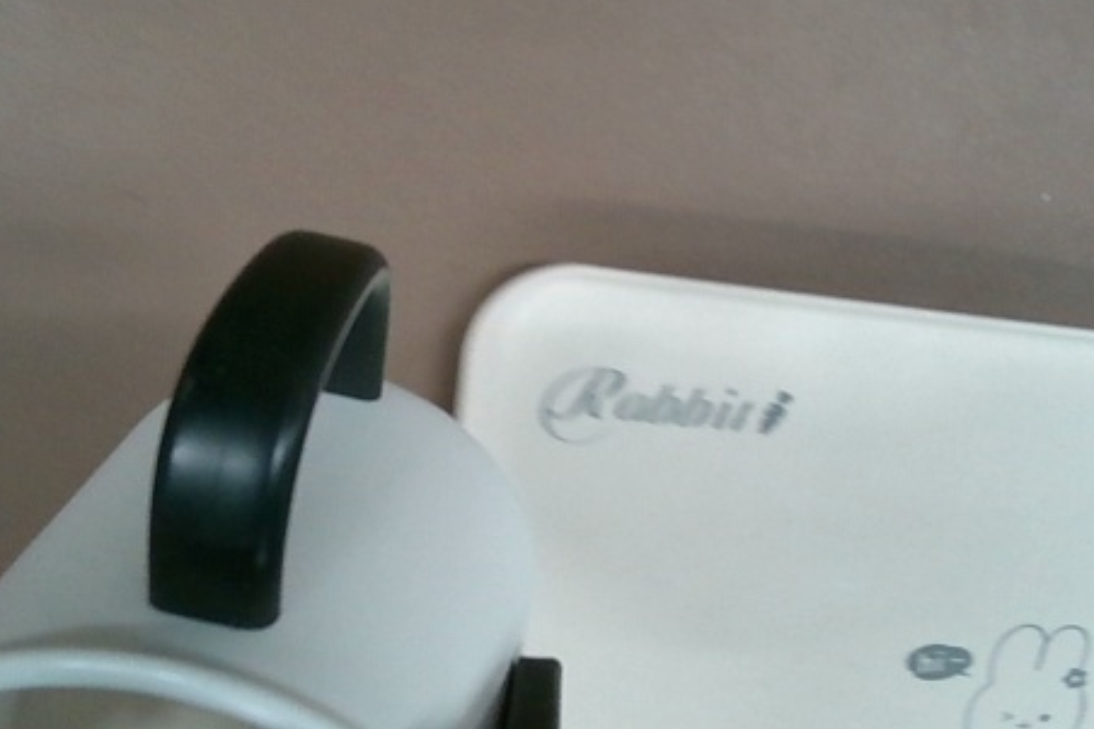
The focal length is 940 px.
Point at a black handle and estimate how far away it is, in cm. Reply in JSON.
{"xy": [294, 333], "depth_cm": 10.7}
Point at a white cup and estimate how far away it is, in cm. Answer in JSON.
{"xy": [381, 669], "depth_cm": 11.3}
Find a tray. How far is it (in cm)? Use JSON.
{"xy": [887, 563], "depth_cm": 35.4}
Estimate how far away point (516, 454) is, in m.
0.32
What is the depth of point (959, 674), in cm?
37.4
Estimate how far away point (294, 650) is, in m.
0.11
